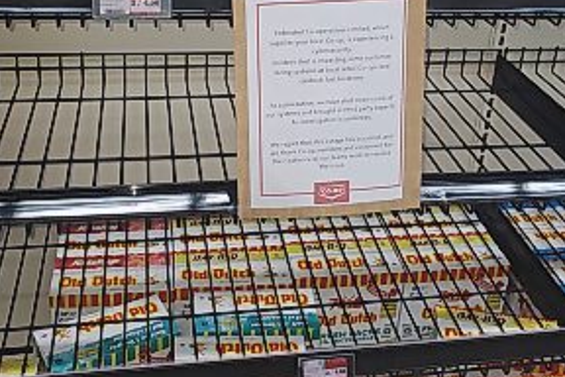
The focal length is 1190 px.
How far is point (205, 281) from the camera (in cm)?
195.3
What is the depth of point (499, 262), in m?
2.065
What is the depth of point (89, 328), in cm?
182.0
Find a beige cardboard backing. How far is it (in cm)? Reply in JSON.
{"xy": [410, 87], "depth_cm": 154.5}
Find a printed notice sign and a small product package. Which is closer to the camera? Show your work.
Printed notice sign: at (330, 95), depth ~ 152.3 cm
Small product package: at (108, 338), depth ~ 180.3 cm
Comparison: 152.3 < 180.3
Closer to the camera: printed notice sign
